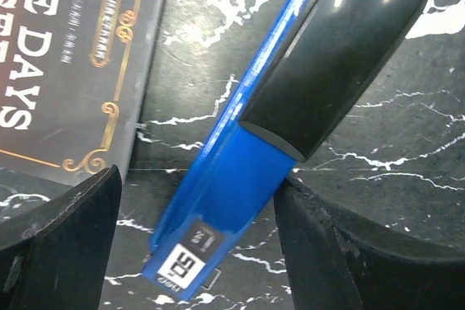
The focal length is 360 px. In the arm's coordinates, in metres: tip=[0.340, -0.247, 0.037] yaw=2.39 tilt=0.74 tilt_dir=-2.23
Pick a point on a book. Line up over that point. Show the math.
Book: pixel (9, 20)
Going straight down, the gripper lands at: (194, 179)
Offset right in the image: about -0.083 m
Offset up in the image: about 0.067 m
Image right, in the arm's axes = (cos(yaw), sin(yaw)) = (cos(2.39), sin(2.39)) = (-0.731, 0.683)
Image up, in the arm's axes = (-sin(yaw), cos(yaw)) = (-0.683, -0.731)
Move = offset right * image right + offset up * image up = -0.083 * (-0.731, 0.683) + 0.067 * (-0.683, -0.731) = (0.015, -0.106) m
New position = tip + move = (0.340, -0.247) + (0.015, -0.106) = (0.355, -0.353) m
Distance to move = sqrt(0.015^2 + (-0.106)^2) = 0.107 m
Lined up already (within 0.02 m)? 0.107 >= 0.02, so no
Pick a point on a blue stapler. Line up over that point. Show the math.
Blue stapler: pixel (356, 3)
Going straight down, the gripper lands at: (194, 179)
Offset right in the image: about 0.047 m
Offset up in the image: about 0.060 m
Image right, in the arm's axes = (cos(yaw), sin(yaw)) = (cos(2.39), sin(2.39)) = (-0.731, 0.683)
Image up, in the arm's axes = (-sin(yaw), cos(yaw)) = (-0.683, -0.731)
Move = offset right * image right + offset up * image up = 0.047 * (-0.731, 0.683) + 0.060 * (-0.683, -0.731) = (-0.075, -0.012) m
New position = tip + move = (0.340, -0.247) + (-0.075, -0.012) = (0.265, -0.259) m
Distance to move = sqrt((-0.075)^2 + (-0.012)^2) = 0.076 m
Lined up already (within 0.02 m)? 0.076 >= 0.02, so no
